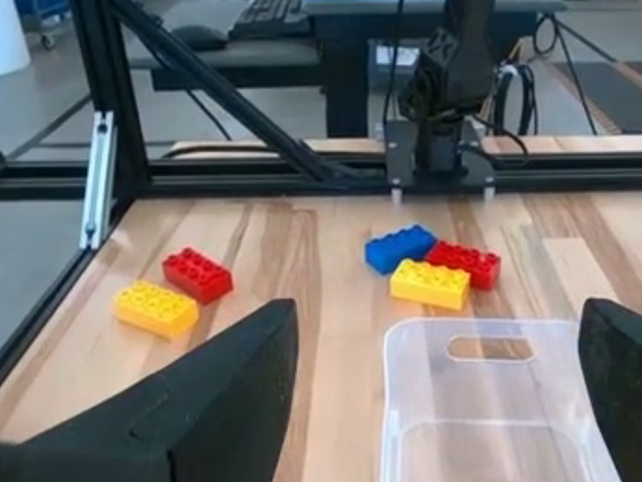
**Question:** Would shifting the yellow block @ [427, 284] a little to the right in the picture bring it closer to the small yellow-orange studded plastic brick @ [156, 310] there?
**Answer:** no

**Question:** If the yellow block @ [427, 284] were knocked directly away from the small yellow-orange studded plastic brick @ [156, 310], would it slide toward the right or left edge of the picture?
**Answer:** right

